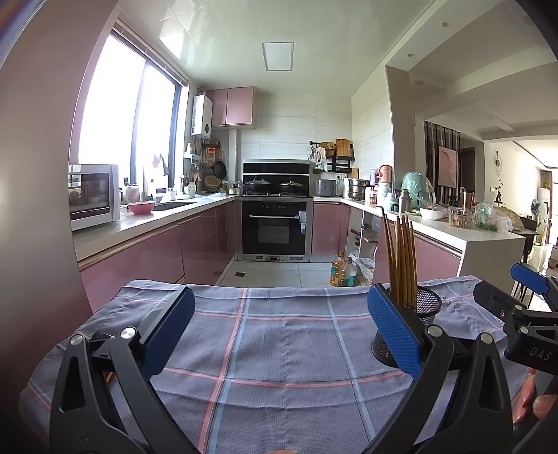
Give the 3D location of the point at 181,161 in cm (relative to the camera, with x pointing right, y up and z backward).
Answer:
(-110.9, 71.4, -214.3)

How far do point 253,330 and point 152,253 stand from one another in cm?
71.3

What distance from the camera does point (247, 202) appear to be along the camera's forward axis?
242.0 centimetres

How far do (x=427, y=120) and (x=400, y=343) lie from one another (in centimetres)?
401.6

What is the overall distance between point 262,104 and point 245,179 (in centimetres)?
112.0

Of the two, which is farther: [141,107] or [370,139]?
[370,139]

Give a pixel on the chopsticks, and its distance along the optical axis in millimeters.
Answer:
(401, 257), 286 millimeters

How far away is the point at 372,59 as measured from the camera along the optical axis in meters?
1.50

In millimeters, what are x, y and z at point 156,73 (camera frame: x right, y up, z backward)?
(-1232, 1509, -1456)

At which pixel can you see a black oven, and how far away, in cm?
(273, 226), 247.7 cm

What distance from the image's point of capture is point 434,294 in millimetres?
236

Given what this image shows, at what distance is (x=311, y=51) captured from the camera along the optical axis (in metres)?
1.53

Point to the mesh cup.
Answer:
[423,314]

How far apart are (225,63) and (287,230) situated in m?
2.04

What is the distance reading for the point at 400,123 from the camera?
158.3 cm

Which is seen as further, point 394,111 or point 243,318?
point 394,111

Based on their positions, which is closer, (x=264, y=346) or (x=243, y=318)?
(x=264, y=346)

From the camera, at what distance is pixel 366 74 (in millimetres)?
1854

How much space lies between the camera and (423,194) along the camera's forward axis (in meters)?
1.44

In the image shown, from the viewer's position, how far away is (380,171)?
1720 mm
